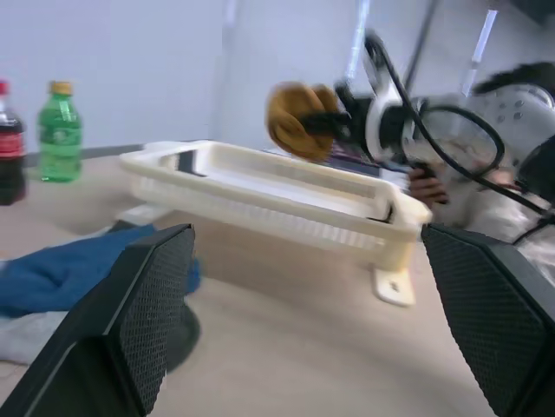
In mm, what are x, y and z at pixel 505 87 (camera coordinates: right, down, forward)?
(199, -107, 294)

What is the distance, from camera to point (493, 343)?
0.224 feet

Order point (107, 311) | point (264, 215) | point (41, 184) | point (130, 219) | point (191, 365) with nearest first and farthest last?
1. point (107, 311)
2. point (191, 365)
3. point (264, 215)
4. point (130, 219)
5. point (41, 184)

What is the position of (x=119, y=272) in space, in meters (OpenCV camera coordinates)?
(-0.032, 0.013, 0.069)

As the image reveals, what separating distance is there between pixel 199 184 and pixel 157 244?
0.279m

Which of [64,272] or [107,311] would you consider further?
[64,272]

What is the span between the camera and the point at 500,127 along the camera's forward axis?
286 mm

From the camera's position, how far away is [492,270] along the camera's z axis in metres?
0.069

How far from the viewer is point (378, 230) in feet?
1.048

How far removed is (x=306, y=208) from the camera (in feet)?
1.083

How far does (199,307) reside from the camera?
1.047 ft

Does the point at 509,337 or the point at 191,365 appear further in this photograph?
the point at 191,365

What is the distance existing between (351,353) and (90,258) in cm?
24.1

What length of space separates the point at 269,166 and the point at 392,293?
29.3 cm

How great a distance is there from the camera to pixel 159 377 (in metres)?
0.073

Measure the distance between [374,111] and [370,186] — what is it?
0.226 metres

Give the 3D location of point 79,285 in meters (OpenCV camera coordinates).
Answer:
(-0.156, 0.060, 0.270)

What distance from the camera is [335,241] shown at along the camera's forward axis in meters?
0.344

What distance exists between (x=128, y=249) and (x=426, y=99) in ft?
1.080

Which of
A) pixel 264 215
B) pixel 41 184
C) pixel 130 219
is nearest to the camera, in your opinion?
pixel 264 215

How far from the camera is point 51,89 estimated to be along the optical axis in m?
0.506
